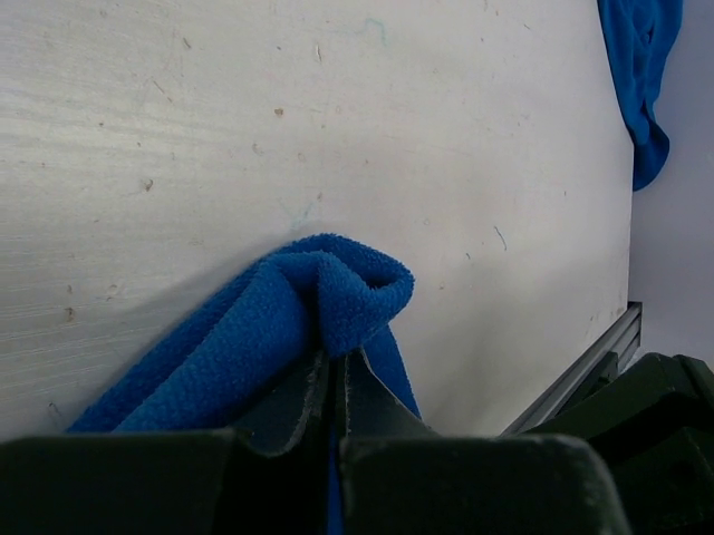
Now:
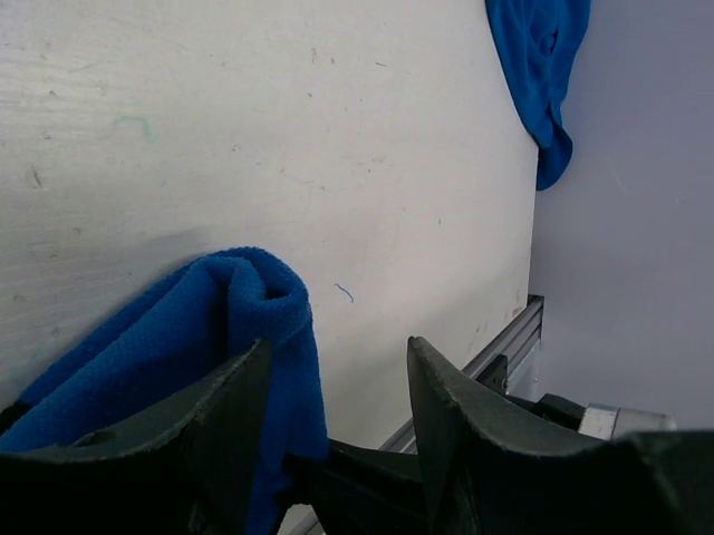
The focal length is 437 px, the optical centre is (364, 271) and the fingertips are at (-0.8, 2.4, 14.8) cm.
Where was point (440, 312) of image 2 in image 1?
[563, 286]
